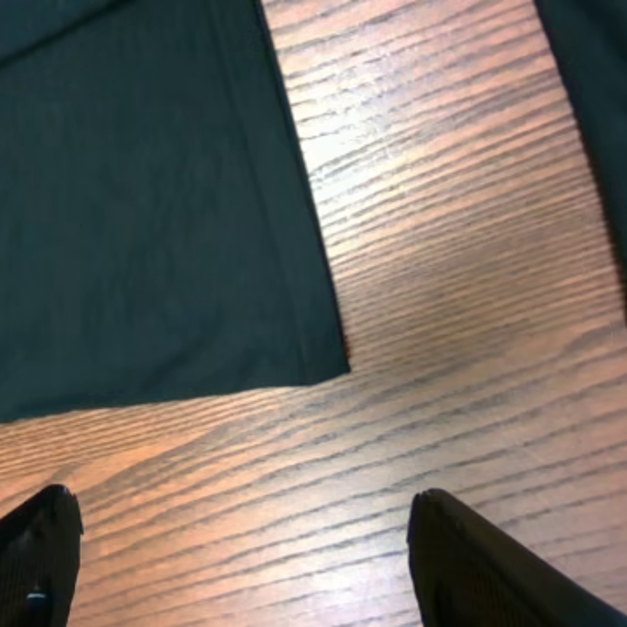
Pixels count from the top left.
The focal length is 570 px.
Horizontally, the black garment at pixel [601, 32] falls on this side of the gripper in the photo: right
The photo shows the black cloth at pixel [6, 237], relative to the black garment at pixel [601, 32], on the left.
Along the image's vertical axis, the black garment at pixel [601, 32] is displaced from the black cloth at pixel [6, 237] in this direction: up.
